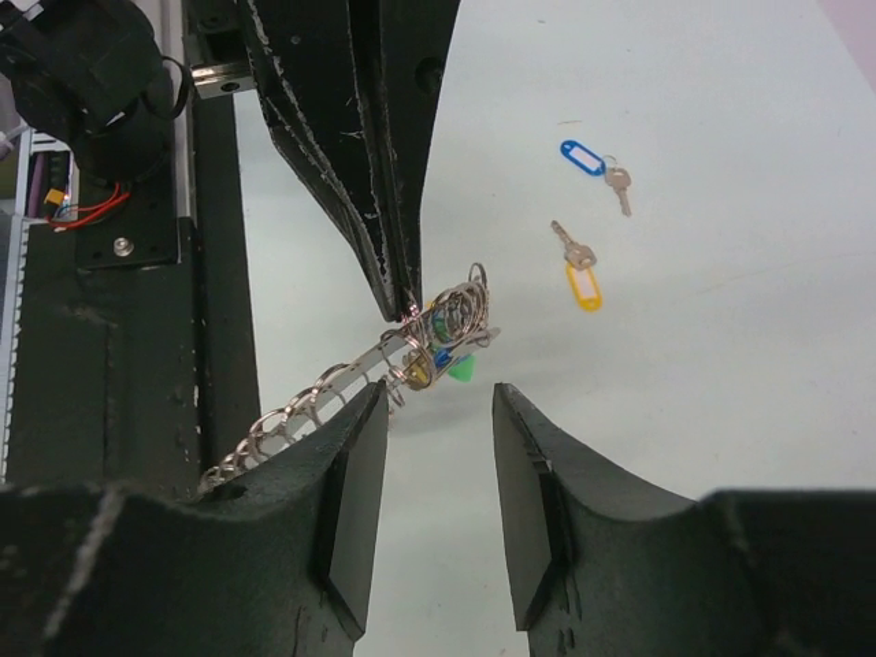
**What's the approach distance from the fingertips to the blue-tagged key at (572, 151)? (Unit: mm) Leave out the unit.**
376

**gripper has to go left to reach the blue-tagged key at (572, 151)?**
No.

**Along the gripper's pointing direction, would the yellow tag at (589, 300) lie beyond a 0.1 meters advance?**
Yes.

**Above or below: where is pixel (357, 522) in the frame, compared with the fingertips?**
Below.

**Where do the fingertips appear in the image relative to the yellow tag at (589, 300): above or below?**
Below.

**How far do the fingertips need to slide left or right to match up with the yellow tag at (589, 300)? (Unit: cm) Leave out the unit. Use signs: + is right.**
12.4

